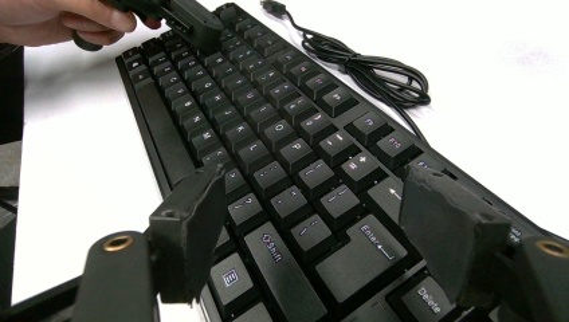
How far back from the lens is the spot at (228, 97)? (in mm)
The camera is 203 millimetres from the spot at (228, 97).
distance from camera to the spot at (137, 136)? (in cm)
Approximately 21.8 centimetres.
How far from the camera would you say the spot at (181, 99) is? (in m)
Its depth is about 0.205 metres.
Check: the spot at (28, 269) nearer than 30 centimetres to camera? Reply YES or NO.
YES
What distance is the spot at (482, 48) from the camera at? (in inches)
Estimated at 8.4 inches.
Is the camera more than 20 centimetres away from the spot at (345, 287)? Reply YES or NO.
NO
